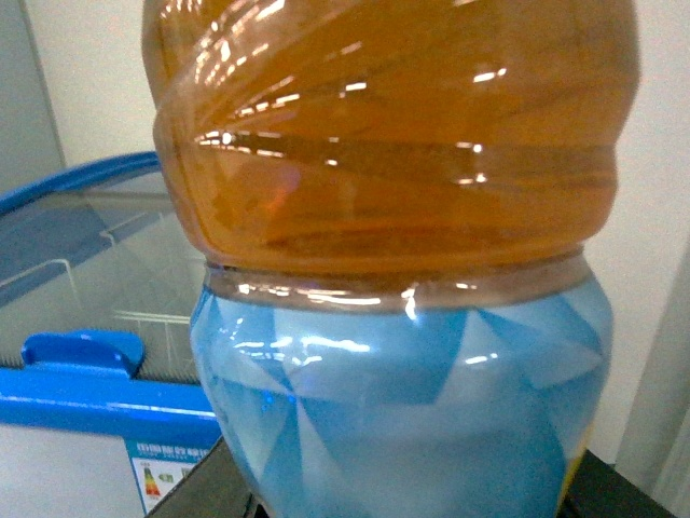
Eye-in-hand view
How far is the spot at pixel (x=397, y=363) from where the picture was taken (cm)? 6.9 cm, roughly.
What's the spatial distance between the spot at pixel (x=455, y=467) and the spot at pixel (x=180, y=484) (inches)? ~1.5 in
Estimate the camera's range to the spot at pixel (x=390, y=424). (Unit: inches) Roughly 2.1 in.
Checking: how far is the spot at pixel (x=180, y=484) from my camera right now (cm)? Looks like 6.0 cm.
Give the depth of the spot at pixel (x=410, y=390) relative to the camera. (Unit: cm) It's about 5.9 cm away.
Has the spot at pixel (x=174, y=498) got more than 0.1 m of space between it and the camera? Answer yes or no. no
